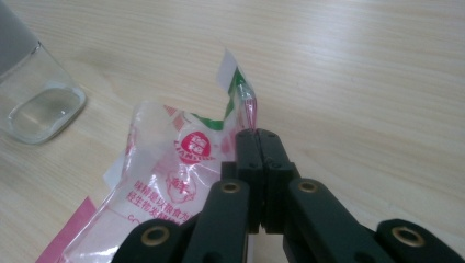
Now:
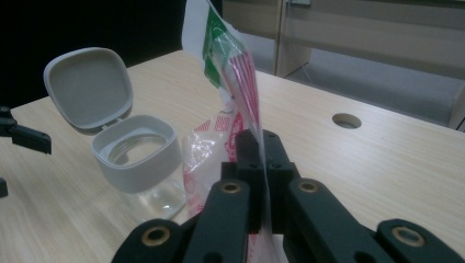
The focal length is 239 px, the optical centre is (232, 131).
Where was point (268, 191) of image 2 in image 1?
moved
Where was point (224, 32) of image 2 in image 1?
moved
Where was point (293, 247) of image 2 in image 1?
on the gripper
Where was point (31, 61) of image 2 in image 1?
out of view
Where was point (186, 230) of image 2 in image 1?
on the gripper
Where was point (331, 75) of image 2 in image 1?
out of view
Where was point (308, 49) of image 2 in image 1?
out of view
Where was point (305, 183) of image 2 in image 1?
on the gripper
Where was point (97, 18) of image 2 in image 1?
out of view
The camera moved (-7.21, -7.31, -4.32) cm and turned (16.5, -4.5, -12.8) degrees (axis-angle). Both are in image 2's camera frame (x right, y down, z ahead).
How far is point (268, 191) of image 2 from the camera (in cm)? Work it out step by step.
Same point in image 1: it moved, so can't triangulate
Estimated depth: about 7.9 cm
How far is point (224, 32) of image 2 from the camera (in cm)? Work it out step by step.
Same point in image 1: it moved, so can't triangulate
Estimated depth: about 12.6 cm
